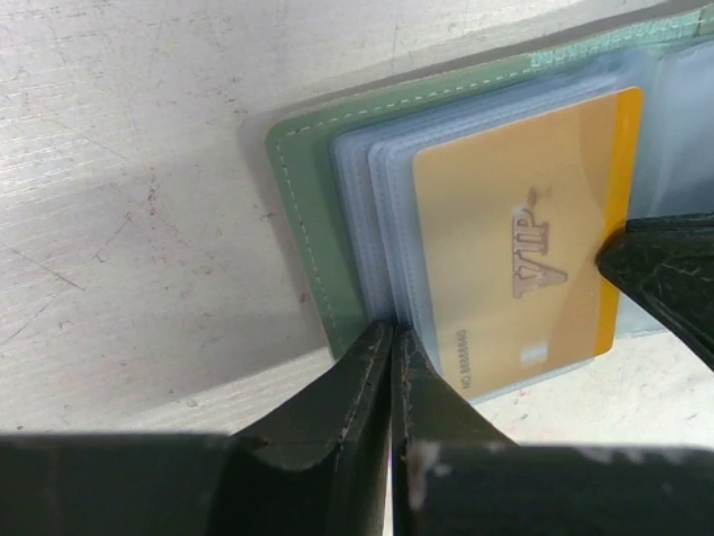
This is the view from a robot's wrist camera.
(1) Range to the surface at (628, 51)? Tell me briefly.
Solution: Roughly 12.7 cm from the viewpoint.
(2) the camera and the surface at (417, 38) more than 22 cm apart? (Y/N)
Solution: N.
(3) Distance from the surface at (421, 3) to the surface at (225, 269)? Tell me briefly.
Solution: It's about 7.1 cm.
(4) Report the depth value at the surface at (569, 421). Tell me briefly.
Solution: Roughly 21.9 cm.
